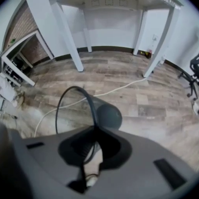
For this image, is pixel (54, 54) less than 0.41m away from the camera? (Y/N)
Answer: N.
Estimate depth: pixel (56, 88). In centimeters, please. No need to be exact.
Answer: About 56cm.
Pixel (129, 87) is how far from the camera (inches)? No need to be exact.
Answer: About 20in.
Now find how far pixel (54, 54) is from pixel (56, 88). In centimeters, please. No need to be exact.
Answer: About 73cm.
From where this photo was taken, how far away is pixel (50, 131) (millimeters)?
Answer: About 386mm.
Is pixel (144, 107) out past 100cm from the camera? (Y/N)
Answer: N.
